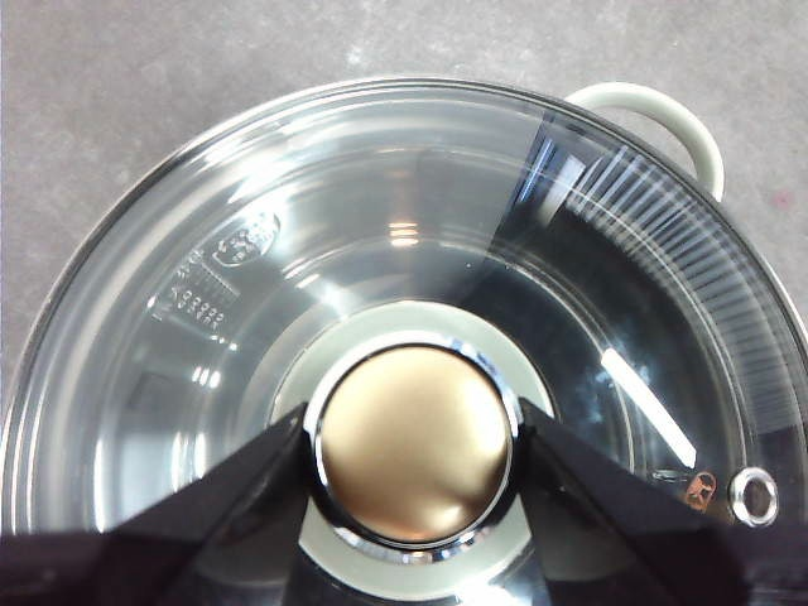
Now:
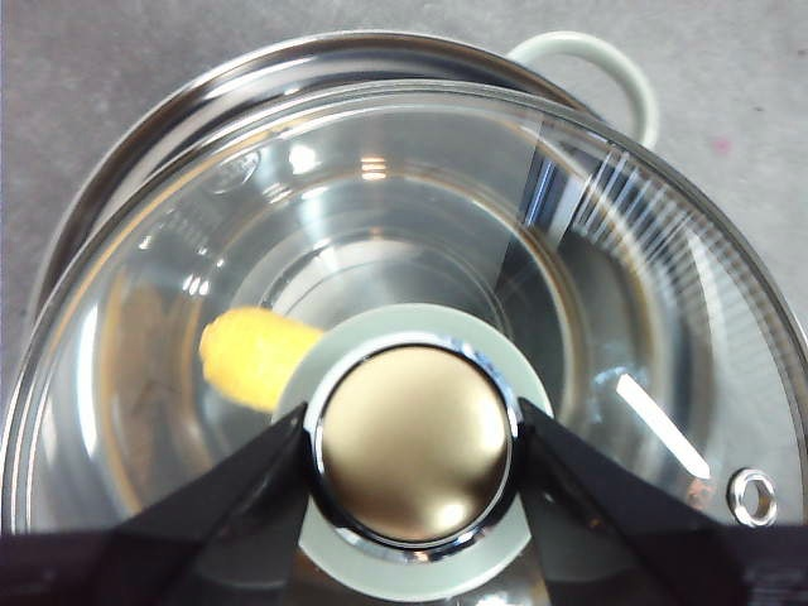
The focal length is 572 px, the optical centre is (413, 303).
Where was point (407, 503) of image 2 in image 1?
moved
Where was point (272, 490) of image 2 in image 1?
on the gripper
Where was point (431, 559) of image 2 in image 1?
moved
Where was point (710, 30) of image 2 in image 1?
[760, 80]
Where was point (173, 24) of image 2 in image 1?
[197, 93]
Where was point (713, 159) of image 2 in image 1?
[775, 215]
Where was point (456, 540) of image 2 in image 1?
moved
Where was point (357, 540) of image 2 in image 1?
moved
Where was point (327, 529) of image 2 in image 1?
moved
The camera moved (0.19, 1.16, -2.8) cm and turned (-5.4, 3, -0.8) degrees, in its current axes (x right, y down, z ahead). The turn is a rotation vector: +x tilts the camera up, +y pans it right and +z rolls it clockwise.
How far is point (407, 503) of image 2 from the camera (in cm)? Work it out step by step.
Match in image 1: it moved, so can't triangulate
Depth by eye ≈ 10.5 cm
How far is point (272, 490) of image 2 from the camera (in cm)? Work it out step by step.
Match in image 1: it moves with the camera, so can't triangulate
Depth by eye ≈ 9.6 cm
